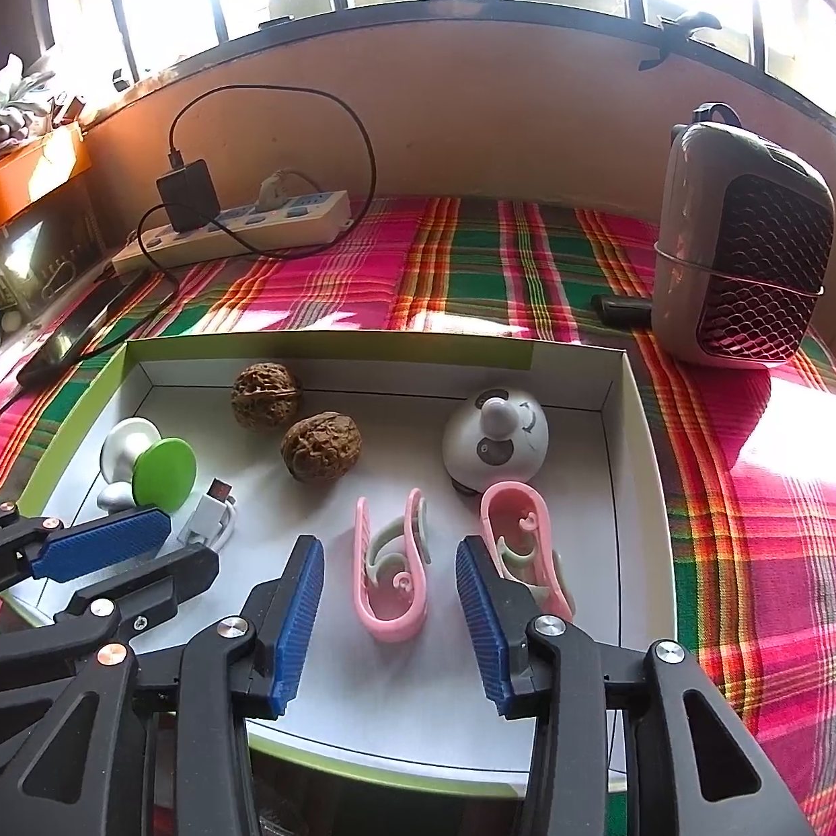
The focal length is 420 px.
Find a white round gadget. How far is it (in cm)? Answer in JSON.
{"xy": [125, 443], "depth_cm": 14.8}
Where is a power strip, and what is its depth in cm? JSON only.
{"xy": [315, 218], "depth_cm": 29.2}
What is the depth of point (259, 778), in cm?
9.3
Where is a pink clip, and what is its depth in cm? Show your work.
Location: (390, 582)
Edges: (354, 565), (423, 565)
Apparent span = 423 - 354 = 69 px
Physical span ≈ 2.0 cm
Depth = focal length * physical span / apparent span = 420 * 2.0 / 69 = 12.2 cm
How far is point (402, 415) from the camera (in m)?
0.174
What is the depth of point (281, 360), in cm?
17.8
